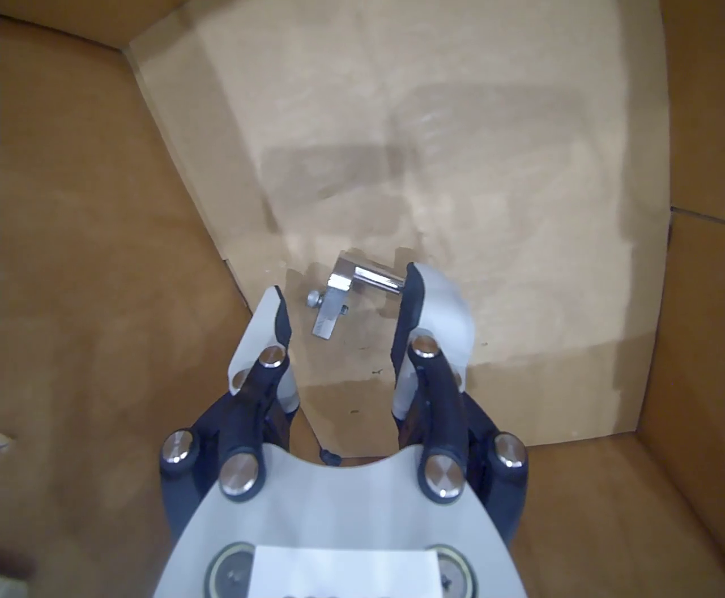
Input: What is the range offset of the spot at pixel (577,481) behind the spot at pixel (149,300)?
Output: 4.2 cm.
Input: distance camera the small metal fitting near (328,314)
Output: 14.1 cm.
Input: What is the distance between the camera and the spot at pixel (123,443)?
Output: 8.5 cm.
Input: checking depth order, the spot at pixel (329,366) or the spot at pixel (120,512) nearer the camera?
Output: The spot at pixel (120,512).
Input: So how far away from us is the spot at pixel (88,478) in this picture?
Output: 7.3 cm.
Input: Measure the small metal fitting near (328,314) to the spot at pixel (120,512), straight line.
Output: 10.4 cm.
Input: Is the camera more than 25 cm away from the spot at pixel (639,186)? Return a boolean.
Output: False
Input: how far between the spot at pixel (149,300) and the spot at pixel (577,481)
Output: 24.9 cm.
